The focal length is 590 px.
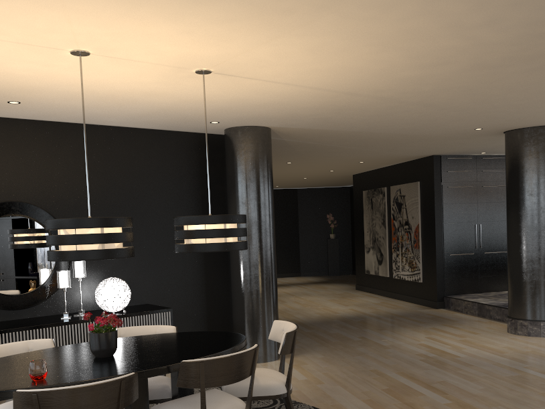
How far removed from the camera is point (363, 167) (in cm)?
1237

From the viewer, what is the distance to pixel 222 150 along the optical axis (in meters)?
7.39

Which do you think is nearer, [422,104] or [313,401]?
[313,401]

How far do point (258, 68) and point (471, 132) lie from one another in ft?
14.7

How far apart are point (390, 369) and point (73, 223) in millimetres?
3916

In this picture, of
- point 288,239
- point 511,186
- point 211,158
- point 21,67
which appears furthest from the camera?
point 288,239

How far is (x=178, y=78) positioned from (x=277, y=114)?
1731mm

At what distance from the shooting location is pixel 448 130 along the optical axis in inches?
304

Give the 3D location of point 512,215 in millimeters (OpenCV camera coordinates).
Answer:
(3207, 140, 7795)

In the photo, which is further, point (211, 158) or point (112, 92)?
point (211, 158)

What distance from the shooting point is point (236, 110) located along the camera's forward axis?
5.94 m

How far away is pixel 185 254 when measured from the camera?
6.99 m

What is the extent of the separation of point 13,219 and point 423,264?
24.0 feet

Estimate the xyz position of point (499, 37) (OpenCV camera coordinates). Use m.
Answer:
(1.46, -1.07, 3.86)

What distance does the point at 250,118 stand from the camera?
251 inches

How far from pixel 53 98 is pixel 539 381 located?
5.12 metres

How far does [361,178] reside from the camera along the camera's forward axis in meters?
13.5

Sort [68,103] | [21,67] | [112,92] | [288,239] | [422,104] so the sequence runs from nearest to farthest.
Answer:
[21,67]
[112,92]
[68,103]
[422,104]
[288,239]

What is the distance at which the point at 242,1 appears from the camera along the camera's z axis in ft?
10.3

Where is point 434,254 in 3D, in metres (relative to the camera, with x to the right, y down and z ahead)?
(2.89, 0.89, 10.41)

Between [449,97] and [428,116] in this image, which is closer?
[449,97]

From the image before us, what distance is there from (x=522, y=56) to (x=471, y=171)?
6525 mm

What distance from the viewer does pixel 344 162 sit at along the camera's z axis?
1130 centimetres
